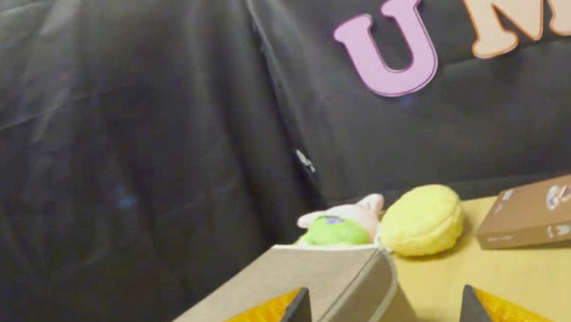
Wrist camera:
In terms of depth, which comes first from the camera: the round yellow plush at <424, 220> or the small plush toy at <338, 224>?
The round yellow plush.
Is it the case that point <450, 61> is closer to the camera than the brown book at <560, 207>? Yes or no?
No.
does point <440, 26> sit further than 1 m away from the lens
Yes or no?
No.
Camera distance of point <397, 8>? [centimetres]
73.7 cm.
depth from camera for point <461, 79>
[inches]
27.1 in.
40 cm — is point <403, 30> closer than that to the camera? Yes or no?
No.
